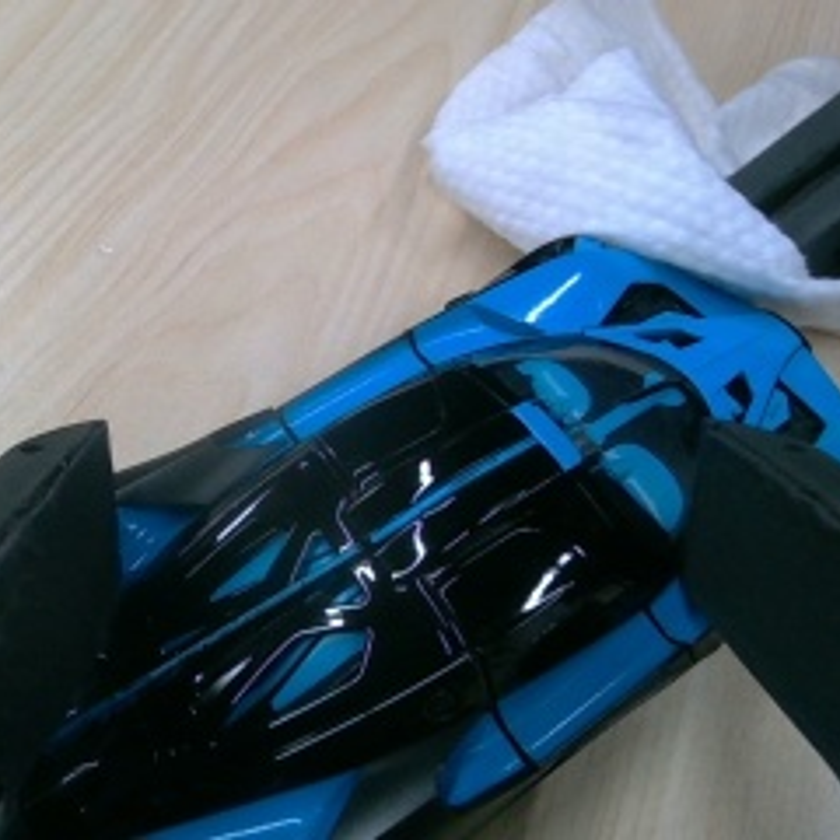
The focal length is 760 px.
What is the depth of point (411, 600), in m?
0.089
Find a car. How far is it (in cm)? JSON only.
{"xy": [404, 603], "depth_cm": 8.9}
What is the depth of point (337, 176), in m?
0.182
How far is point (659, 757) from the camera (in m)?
0.111
